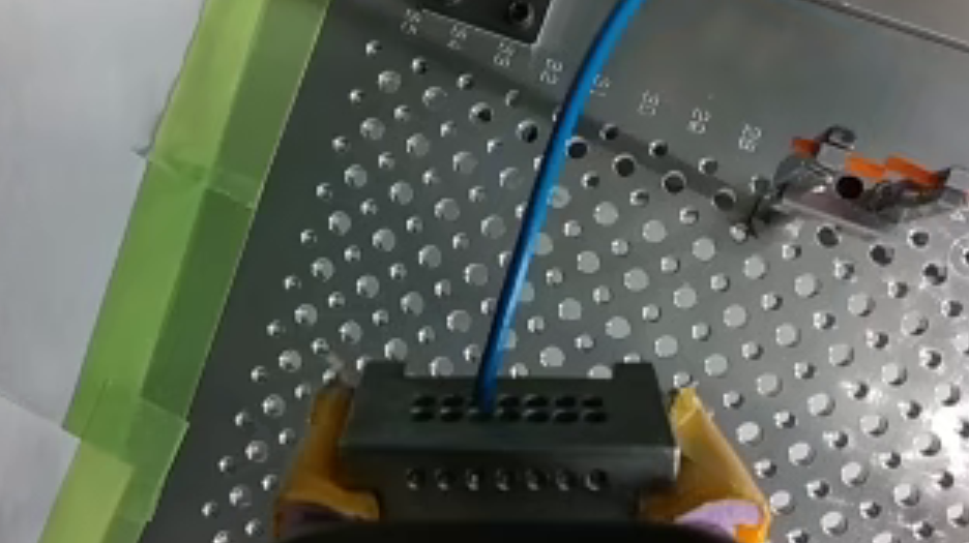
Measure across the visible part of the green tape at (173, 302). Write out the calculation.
True span ≈ 5.0 cm
Edges: (110, 282), (219, 318)
Apparent span = √((219 - 110)² + (318 - 282)²) = 115 px
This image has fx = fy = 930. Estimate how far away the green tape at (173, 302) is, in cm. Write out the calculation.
Depth = focal length × true span / apparent span = 930 × 5.0 / 115 = 40.4 cm
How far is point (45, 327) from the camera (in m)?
0.398
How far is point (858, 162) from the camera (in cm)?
19.5
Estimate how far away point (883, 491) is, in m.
0.350
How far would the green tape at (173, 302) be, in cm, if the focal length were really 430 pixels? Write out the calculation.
Depth = focal length × true span / apparent span = 430 × 5.0 / 115 = 18.7 cm
